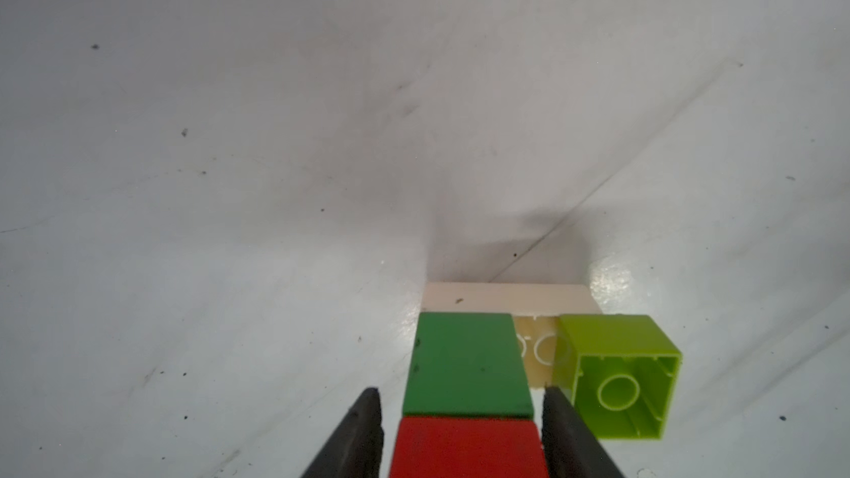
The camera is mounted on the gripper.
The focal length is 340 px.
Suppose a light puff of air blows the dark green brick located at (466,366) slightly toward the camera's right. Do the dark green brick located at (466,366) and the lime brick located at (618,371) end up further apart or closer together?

Closer together

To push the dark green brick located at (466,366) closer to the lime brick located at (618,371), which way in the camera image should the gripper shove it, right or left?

Right

